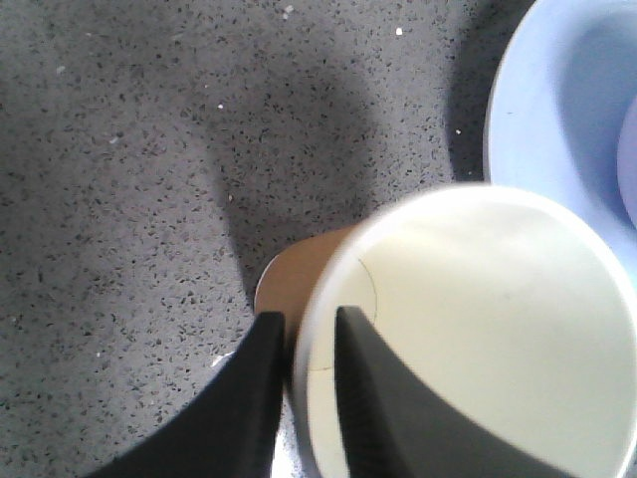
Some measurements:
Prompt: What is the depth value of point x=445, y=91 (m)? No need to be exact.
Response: 0.25 meters.

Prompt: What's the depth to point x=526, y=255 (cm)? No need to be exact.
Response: 13 centimeters.

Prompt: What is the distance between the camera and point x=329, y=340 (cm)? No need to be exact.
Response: 16 centimeters.

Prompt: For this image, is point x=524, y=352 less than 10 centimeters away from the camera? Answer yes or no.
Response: No.

